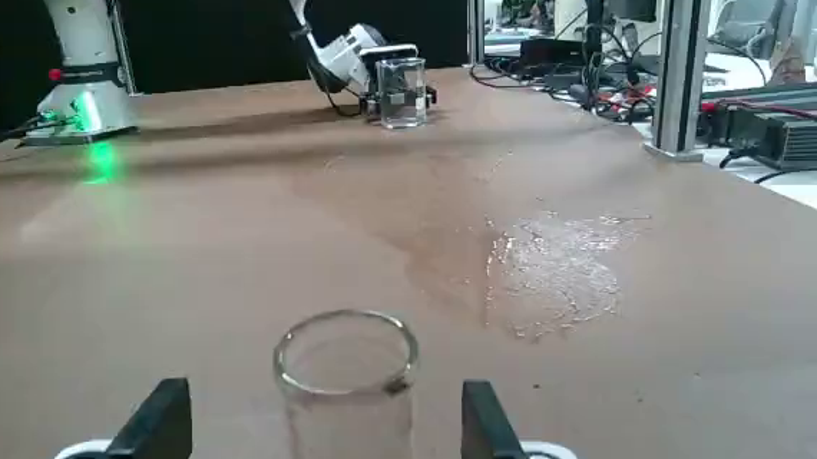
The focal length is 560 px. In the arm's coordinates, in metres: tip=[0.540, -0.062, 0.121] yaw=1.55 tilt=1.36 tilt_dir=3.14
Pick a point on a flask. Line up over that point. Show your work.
Flask: at (344, 383)
Spot straight below the gripper: below the picture
Error right in the picture ≈ -0.011 m
Error up in the picture ≈ 0.161 m
Picture right, in the arm's axes = (cos(yaw), sin(yaw)) = (cos(1.55), sin(1.55)) = (0.021, 1.000)
Picture up, in the arm's axes = (-sin(yaw), cos(yaw)) = (-1.000, 0.021)
Move = error right * picture right + error up * picture up = -0.011 * (0.021, 1.000) + 0.161 * (-1.000, 0.021) = (-0.161, -0.008) m
New position = tip + move = (0.540, -0.062) + (-0.161, -0.008) = (0.379, -0.070) m
Length of the move = sqrt((-0.161)^2 + (-0.008)^2) = 0.161 m
Lined up to begin with (within 0.02 m)? 0.161 >= 0.02, so no
